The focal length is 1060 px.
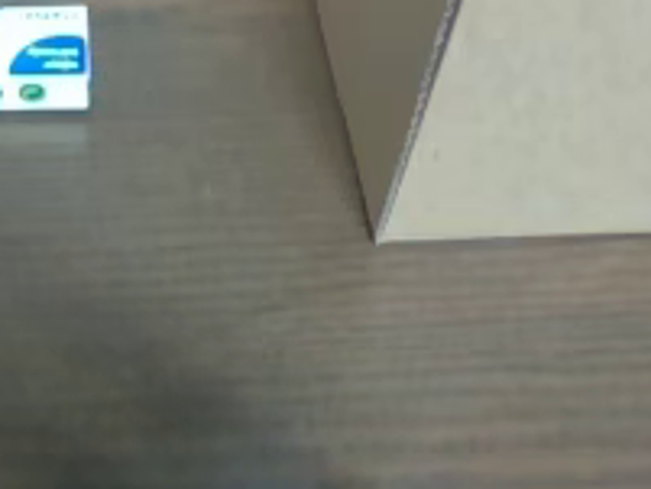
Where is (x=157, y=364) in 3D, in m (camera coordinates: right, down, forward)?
(-0.038, 0.027, 0.237)

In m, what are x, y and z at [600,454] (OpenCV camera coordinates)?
(0.056, 0.044, 0.244)

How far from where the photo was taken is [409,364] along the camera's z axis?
0.25 meters

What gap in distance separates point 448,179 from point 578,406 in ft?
0.19

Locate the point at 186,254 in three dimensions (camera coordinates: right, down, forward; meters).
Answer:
(-0.034, 0.002, 0.256)

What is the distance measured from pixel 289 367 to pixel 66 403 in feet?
0.17

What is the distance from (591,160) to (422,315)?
0.05m

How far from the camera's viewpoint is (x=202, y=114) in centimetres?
28.4

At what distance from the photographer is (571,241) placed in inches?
10.96

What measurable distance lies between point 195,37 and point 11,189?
0.07 meters

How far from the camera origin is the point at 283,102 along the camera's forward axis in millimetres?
292

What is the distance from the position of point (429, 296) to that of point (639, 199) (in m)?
0.06

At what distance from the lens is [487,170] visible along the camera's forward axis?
25.2 centimetres

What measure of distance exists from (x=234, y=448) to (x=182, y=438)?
1.1 cm

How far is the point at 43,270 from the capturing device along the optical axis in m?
0.25

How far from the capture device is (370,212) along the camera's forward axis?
26.9 centimetres

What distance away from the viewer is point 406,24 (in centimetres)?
23.6

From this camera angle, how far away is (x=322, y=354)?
0.25 m

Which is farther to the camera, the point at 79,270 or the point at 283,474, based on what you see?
the point at 79,270

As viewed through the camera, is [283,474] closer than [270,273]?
Yes
